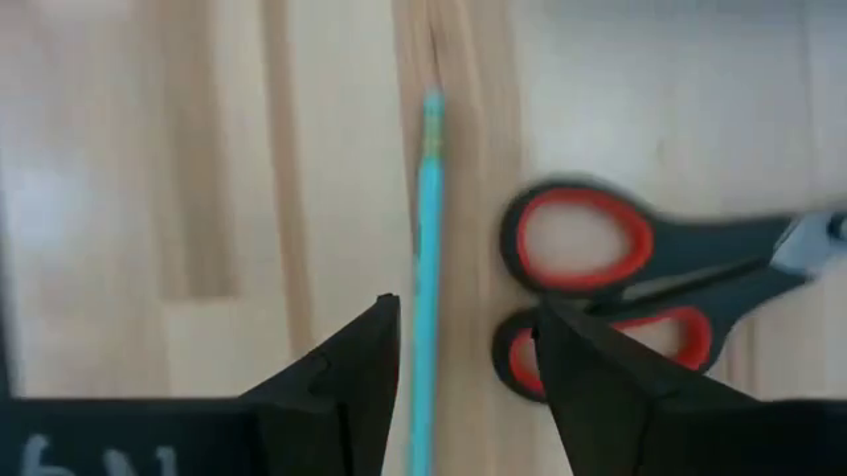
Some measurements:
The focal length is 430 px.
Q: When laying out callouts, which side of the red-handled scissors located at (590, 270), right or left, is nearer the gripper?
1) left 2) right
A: 1)
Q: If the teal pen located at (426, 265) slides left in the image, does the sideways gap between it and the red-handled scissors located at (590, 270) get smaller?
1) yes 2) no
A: 2)
